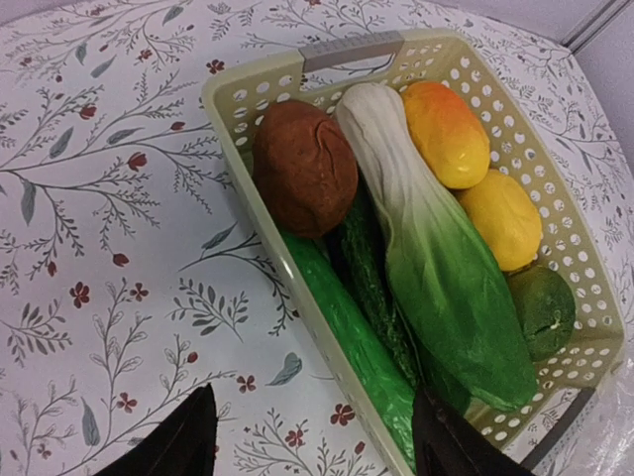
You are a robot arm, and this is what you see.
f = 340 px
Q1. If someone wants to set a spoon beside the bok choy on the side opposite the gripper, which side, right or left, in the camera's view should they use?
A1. Right

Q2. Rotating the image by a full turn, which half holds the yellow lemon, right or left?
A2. Right

